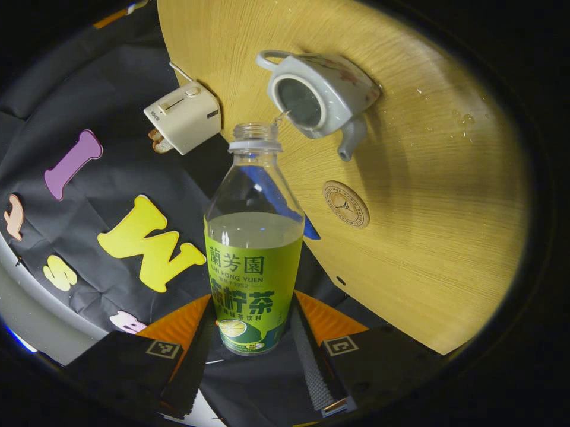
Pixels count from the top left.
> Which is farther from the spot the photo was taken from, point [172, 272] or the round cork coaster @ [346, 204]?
Point [172, 272]
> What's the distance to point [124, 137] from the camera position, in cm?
43.0 centimetres
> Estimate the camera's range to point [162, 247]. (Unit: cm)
54.6 centimetres
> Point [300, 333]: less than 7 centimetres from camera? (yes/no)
No
